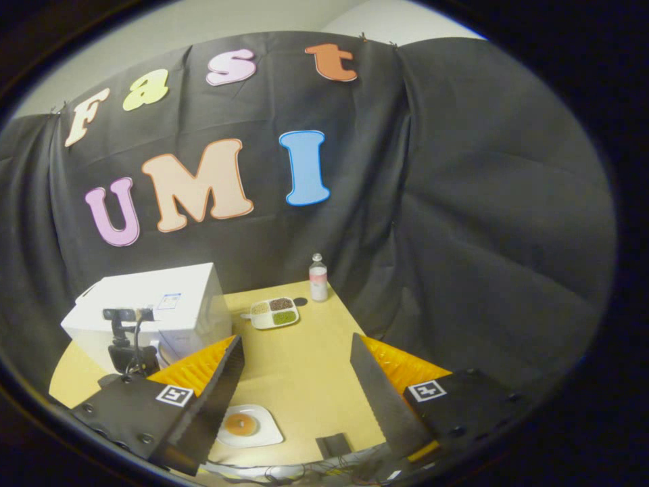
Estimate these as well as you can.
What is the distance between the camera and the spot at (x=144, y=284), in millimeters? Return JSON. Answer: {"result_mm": 413}
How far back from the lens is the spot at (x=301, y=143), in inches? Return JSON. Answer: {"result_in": 26.1}
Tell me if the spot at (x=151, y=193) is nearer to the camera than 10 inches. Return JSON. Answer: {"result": false}
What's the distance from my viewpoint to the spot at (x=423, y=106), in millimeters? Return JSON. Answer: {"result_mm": 595}
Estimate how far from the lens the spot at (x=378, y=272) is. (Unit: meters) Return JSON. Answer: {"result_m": 0.962}
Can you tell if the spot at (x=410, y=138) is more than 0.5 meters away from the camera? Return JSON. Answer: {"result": true}
